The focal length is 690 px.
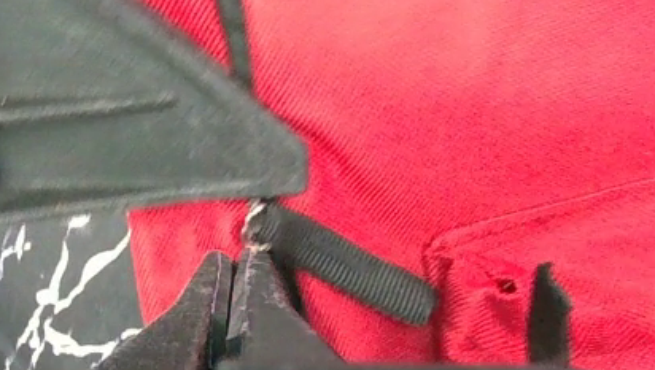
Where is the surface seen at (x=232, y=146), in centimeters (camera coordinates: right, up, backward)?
(-2.1, 0.8, -15.1)

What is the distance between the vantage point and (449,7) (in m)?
0.15

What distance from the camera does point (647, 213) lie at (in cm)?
17.2

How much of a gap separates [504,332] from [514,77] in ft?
0.19

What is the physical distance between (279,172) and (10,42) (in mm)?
62

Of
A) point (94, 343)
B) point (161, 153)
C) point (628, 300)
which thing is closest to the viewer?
point (161, 153)

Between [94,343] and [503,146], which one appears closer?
[503,146]

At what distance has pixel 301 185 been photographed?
0.16 m

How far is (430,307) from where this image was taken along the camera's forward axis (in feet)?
0.54

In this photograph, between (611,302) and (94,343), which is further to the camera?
(94,343)

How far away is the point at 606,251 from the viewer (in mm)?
171

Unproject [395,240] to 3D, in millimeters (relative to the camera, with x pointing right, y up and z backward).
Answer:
(16, -14, -171)

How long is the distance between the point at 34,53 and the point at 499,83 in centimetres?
10.2

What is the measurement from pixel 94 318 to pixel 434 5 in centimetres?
23.9

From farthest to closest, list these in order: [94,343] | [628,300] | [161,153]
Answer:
[94,343] → [628,300] → [161,153]

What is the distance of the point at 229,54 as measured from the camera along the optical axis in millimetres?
148

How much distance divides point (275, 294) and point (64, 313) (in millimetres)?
253

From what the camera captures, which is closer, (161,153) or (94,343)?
(161,153)

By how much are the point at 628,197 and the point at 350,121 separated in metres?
0.07

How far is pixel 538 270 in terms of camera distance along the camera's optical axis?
16.3 cm

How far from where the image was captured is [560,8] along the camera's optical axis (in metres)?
0.16

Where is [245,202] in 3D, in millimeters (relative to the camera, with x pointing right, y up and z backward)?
(-19, -4, -161)

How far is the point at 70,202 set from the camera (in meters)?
0.14
